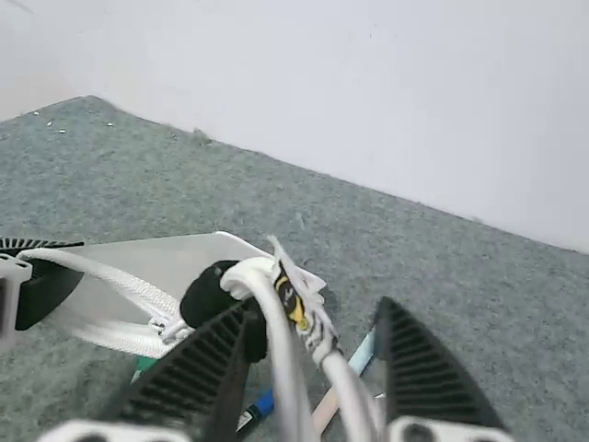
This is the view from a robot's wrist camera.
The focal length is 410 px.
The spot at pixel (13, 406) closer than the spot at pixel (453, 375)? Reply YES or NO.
NO.
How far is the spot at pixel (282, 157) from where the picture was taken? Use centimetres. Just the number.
71.9
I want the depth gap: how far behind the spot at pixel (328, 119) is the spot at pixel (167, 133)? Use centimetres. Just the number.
10.9
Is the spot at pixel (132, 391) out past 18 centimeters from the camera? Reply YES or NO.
NO.
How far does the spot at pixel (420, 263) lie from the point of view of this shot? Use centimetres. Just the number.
51.3
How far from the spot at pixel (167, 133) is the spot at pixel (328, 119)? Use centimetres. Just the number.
29.9
